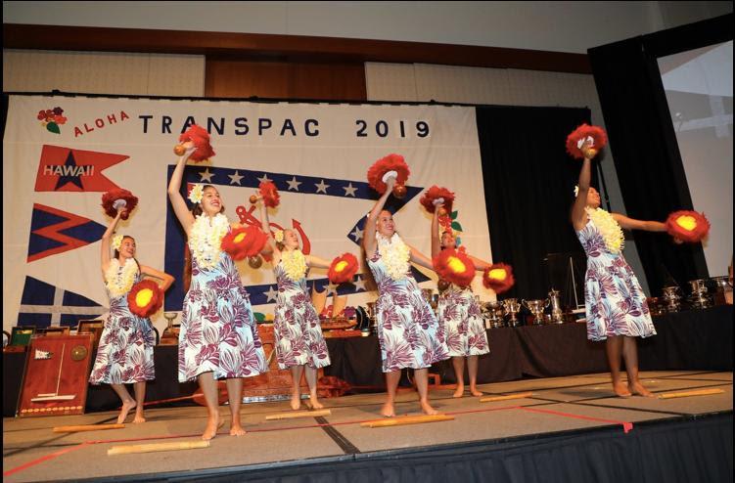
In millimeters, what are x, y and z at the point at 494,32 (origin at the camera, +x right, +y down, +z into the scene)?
(2175, -3572, 8633)

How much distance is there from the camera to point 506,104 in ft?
29.4

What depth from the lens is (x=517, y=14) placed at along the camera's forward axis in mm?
8594

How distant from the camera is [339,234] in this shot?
7.43 meters

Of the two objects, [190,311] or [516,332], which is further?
[516,332]

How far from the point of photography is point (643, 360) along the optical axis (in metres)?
6.03

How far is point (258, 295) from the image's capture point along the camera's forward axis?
693cm

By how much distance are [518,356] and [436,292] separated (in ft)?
4.21

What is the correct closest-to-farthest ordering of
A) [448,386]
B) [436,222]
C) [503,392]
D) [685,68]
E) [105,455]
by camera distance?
[105,455]
[436,222]
[503,392]
[448,386]
[685,68]

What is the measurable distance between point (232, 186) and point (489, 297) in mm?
4158

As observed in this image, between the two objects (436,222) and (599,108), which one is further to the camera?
(599,108)

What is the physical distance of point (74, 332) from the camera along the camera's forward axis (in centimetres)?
613

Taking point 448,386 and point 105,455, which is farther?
point 448,386

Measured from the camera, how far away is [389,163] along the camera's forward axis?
336cm

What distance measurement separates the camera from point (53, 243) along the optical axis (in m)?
6.72

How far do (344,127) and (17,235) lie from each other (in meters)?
4.73

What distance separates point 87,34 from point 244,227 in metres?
6.46

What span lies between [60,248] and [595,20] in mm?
9181

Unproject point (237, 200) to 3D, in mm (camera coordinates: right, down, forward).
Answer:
(-1859, -580, 7211)

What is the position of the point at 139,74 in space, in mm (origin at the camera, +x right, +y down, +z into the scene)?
(-3560, -2605, 7883)

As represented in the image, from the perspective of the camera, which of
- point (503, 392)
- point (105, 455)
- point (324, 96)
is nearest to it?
point (105, 455)

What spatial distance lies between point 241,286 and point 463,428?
1548mm

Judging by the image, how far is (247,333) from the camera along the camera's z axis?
307 cm
